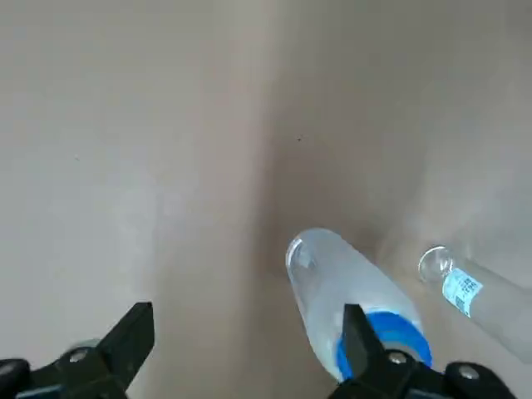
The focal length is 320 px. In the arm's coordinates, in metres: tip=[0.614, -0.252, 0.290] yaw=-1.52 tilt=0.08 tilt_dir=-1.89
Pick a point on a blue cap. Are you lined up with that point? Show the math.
Blue cap: pixel (391, 326)
Going straight down, the gripper lands at: (249, 208)
Gap right in the image ≈ 0.095 m
Gap up in the image ≈ -0.042 m
Image right, in the arm's axes = (cos(yaw), sin(yaw)) = (cos(-1.52), sin(-1.52)) = (0.051, -0.999)
Image up, in the arm's axes = (-sin(yaw), cos(yaw)) = (0.999, 0.051)
Move = gap right × image right + gap up × image up = 0.095 × (0.051, -0.999) + (-0.042) × (0.999, 0.051) = (-0.037, -0.097) m
Target = tip + move = (0.614, -0.252) + (-0.037, -0.097) = (0.577, -0.349) m
Length of the move = √((-0.037)² + (-0.097)²) = 0.104 m
Lined up (within 0.02 m)? 0.104 ≥ 0.02, so no
